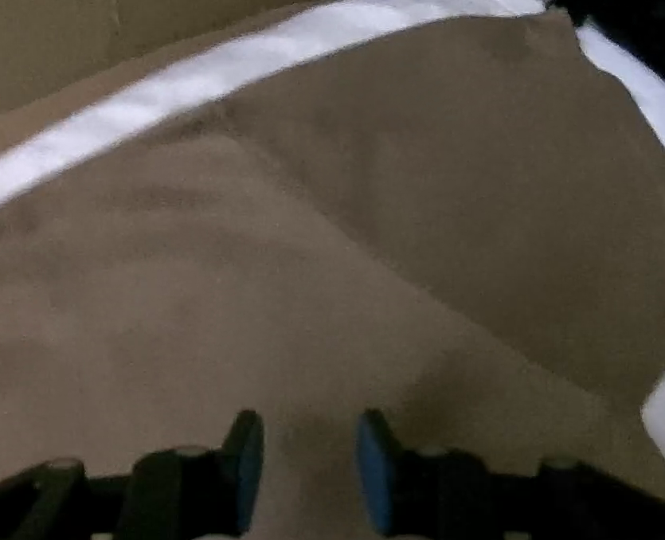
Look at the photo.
- Q: distance between the spot at pixel (401, 405) and the spot at pixel (470, 128) in centimeters? No need to be exact. Just the number.
= 13
- how far the spot at pixel (620, 243) from the spot at pixel (270, 224)
In centimeters, please. No need to be exact. Just the number.
= 15
- Estimate depth: the spot at pixel (452, 356). In centimeters, please. No need to be exact. Just the number.
= 20
- Find the distance between the spot at pixel (219, 238) and the spot at pixel (452, 356). In centimeters, please. No need to be exact. Just the number.
= 9
- How far back from the lens is the spot at pixel (219, 238) in centimeters? No need to be exact. Just the number.
= 21
- Please report the distance between the lens and the spot at pixel (620, 243). In centimeters, please. No need to be exact. Just the number.
= 23
- Out of the spot at pixel (401, 405) and the spot at pixel (366, 103), which is closer in?
= spot at pixel (401, 405)
- The spot at pixel (470, 128) — depth in centimeters? No need to be exact. Just the number.
= 25
